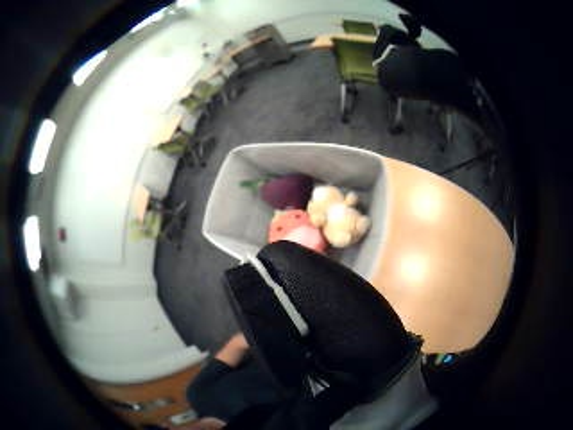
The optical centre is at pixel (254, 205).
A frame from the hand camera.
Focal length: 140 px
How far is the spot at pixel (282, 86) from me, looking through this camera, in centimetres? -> It's 169 centimetres away.
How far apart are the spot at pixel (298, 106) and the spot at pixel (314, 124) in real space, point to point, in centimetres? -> ~41 centimetres
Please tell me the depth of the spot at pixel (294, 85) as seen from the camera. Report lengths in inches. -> It's 62 inches away.
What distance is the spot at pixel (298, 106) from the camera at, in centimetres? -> 146 centimetres from the camera.
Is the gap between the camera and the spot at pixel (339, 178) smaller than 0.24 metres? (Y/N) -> N
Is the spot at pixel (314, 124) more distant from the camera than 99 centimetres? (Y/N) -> Y
